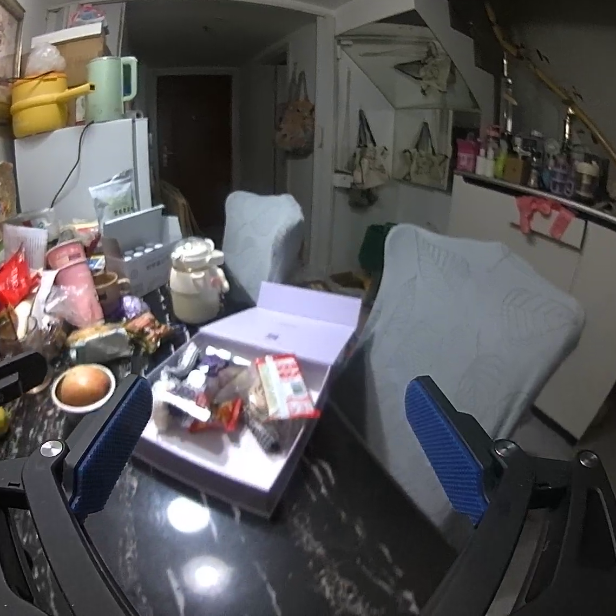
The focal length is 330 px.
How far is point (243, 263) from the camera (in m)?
0.93
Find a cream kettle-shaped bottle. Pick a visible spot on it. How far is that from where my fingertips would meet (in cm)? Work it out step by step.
Where the fingertips would meet: pixel (282, 373), depth ~ 12.9 cm
Cream kettle-shaped bottle: pixel (197, 282), depth ~ 61.3 cm
Forward = object depth - fingertip depth = 61.3 - 12.9 = 48.4 cm
Right of the fingertips ~ -15.5 cm
Down from the fingertips ~ -3.6 cm
Distance = sqrt(forward**2 + right**2 + down**2) = sqrt(48.4**2 + (-15.5)**2 + (-3.6)**2) = 50.9 cm
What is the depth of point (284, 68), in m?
2.73
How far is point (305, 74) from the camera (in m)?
2.08
